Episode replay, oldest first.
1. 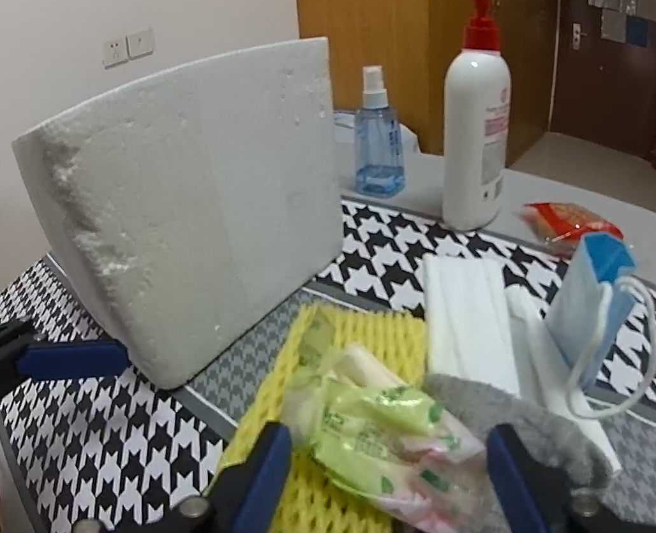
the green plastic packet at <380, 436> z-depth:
12 cm
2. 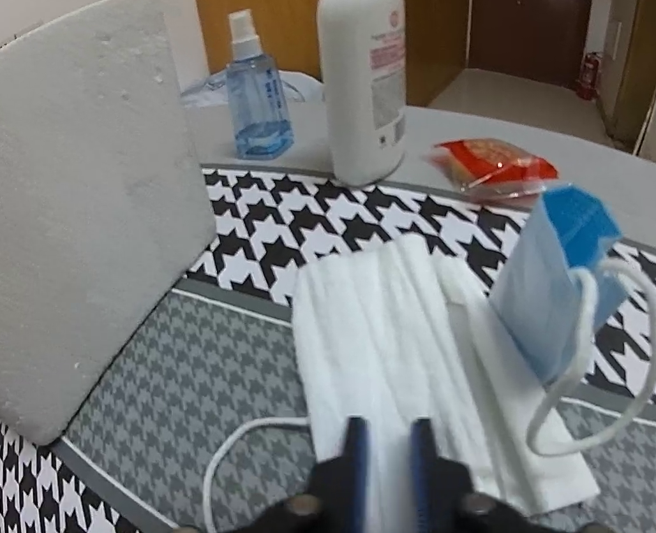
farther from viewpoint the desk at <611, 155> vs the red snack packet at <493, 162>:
the desk
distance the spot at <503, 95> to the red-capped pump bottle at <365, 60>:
293 cm
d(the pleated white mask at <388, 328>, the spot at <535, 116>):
269 cm
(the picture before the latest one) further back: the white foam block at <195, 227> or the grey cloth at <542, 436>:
the white foam block
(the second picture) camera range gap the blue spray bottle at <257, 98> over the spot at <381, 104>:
6 cm
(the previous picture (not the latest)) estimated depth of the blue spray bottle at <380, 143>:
35 cm
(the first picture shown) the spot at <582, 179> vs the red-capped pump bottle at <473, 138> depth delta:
193 cm
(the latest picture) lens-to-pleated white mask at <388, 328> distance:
15 cm
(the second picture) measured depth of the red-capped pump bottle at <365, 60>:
20 cm
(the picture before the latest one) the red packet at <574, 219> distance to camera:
26 cm
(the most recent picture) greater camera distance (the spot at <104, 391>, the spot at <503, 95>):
the spot at <503, 95>
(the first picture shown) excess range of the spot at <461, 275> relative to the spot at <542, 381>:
3 cm
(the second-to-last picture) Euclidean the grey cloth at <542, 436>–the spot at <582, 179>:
271 cm
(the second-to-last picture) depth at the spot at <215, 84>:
17 cm
